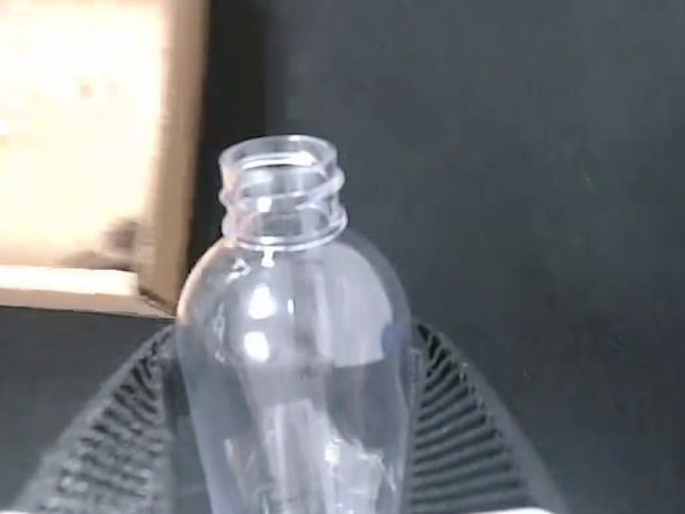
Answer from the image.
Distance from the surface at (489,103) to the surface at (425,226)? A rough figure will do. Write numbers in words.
Six centimetres
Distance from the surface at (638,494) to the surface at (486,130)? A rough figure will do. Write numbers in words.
Fourteen centimetres
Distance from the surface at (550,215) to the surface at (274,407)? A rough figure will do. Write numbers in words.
Sixteen centimetres
